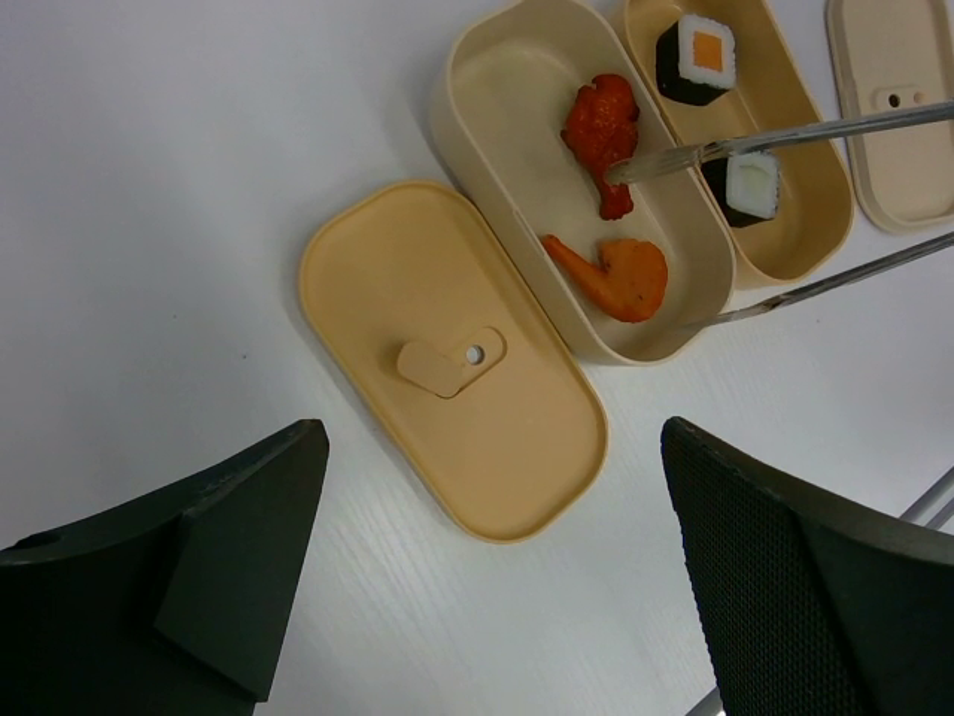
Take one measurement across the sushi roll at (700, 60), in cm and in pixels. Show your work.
Real size ≈ 4.5 cm
Endpoints: (656, 60), (734, 60)
Size in pixels = 734 - 656 = 78 px
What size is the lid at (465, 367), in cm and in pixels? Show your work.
Real size ≈ 18.7 cm
Endpoints: (352, 208), (566, 508)
Size in pixels = √((566 - 352)² + (508 - 208)²) = 369 px
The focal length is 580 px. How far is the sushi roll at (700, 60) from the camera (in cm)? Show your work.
Depth = focal length × real size / size in pixels = 580 × 4.5 / 78 = 33.5 cm
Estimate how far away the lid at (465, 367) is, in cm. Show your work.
Depth = focal length × real size / size in pixels = 580 × 18.7 / 369 = 29.4 cm
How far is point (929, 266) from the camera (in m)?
0.429
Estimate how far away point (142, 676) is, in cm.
7.5
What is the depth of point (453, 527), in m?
0.296
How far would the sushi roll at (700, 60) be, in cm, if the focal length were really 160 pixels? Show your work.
Depth = focal length × real size / size in pixels = 160 × 4.5 / 78 = 9.2 cm
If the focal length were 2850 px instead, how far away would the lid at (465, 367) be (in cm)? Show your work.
Depth = focal length × real size / size in pixels = 2850 × 18.7 / 369 = 144.4 cm
